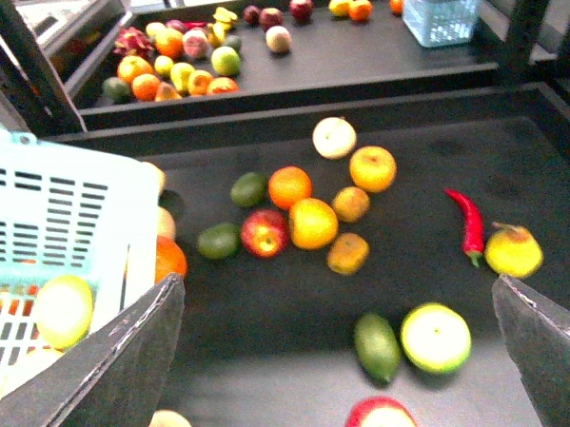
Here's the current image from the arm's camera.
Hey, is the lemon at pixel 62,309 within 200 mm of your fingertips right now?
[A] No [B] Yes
A
